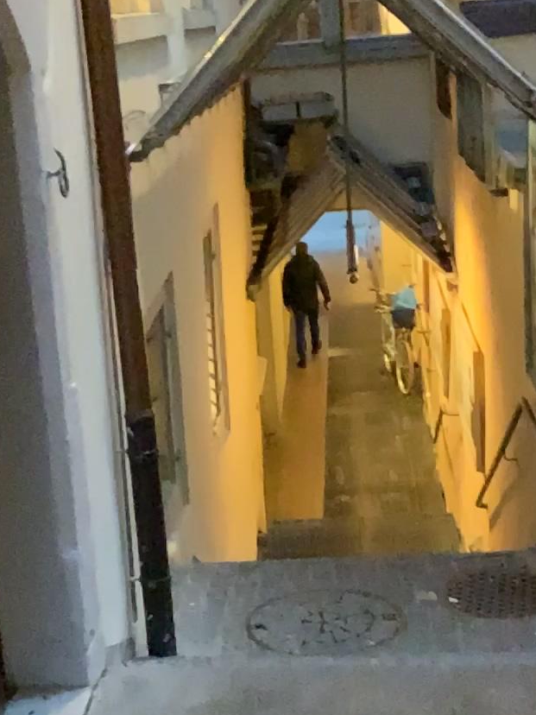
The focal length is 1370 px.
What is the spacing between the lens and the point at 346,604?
4.70 metres

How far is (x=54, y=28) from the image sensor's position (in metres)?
4.10

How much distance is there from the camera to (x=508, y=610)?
4.56 meters

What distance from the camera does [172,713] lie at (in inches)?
153

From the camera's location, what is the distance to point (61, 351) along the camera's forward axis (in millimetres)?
3957

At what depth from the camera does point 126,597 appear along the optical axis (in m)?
4.25

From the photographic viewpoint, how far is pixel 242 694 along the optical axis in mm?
4007

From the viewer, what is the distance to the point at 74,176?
421 centimetres
